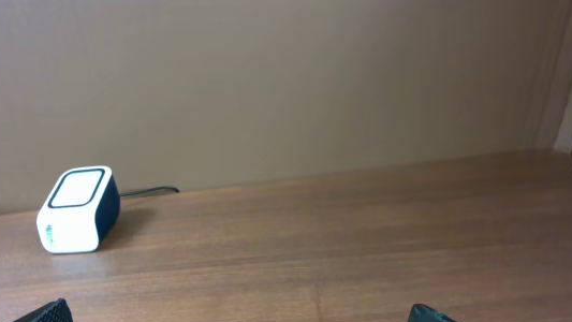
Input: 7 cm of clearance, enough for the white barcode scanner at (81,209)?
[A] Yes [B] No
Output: [B] No
